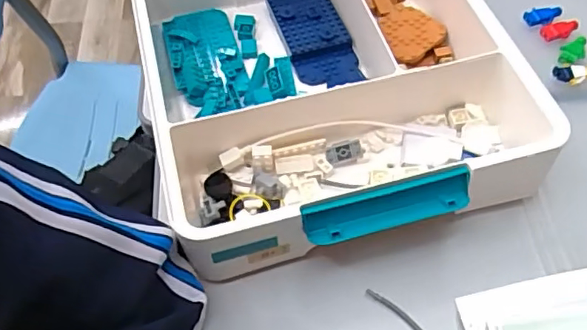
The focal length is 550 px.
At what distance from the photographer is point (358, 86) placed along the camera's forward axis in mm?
450

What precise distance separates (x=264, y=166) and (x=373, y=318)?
154 millimetres

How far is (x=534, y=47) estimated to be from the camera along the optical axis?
1.831ft

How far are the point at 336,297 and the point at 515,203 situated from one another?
17.9 centimetres

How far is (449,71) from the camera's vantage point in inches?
18.29

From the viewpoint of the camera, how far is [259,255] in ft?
1.331

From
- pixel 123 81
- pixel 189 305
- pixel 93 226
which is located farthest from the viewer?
pixel 123 81

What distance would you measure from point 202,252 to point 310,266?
0.095 meters

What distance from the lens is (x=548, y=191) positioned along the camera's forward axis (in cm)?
47.0

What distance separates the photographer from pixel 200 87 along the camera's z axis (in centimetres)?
52.7

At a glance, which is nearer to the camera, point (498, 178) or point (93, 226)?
point (93, 226)

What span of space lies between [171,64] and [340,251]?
249 millimetres

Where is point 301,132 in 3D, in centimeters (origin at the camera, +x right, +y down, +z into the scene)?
(0.8, -2.7, 47.2)

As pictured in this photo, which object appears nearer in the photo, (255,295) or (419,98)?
(255,295)

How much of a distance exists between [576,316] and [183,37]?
43.4 centimetres

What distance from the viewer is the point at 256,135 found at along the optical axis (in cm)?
46.2

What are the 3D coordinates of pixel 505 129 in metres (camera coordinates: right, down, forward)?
(0.188, -0.031, 0.480)

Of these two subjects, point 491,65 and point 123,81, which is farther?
point 123,81

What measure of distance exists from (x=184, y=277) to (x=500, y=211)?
267 millimetres

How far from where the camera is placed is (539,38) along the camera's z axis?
0.556 metres

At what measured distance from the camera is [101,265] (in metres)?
0.321

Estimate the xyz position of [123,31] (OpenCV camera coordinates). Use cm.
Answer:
(-44.7, -35.0, 150.5)

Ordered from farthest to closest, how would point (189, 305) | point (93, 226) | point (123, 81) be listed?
point (123, 81)
point (189, 305)
point (93, 226)
